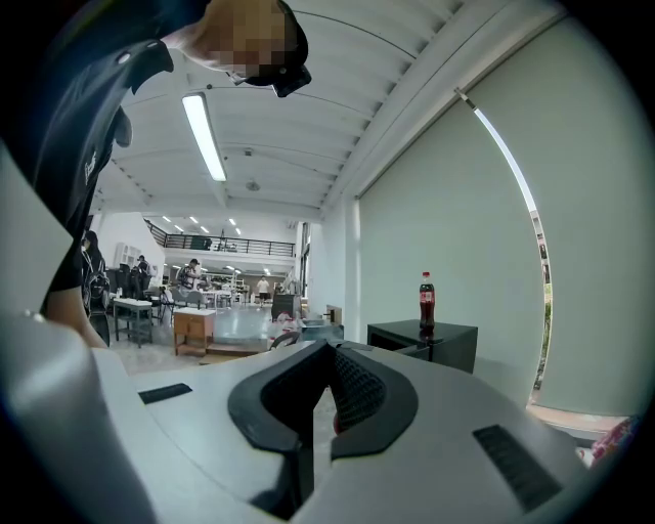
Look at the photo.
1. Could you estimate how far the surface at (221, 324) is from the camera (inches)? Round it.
107 in.
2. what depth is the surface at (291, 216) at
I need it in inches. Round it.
115 in.
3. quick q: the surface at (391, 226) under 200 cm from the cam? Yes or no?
Yes.
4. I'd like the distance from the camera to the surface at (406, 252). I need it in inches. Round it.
48 in.
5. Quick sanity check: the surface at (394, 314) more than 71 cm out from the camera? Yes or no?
Yes.
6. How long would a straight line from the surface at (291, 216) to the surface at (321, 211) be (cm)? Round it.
61 cm.
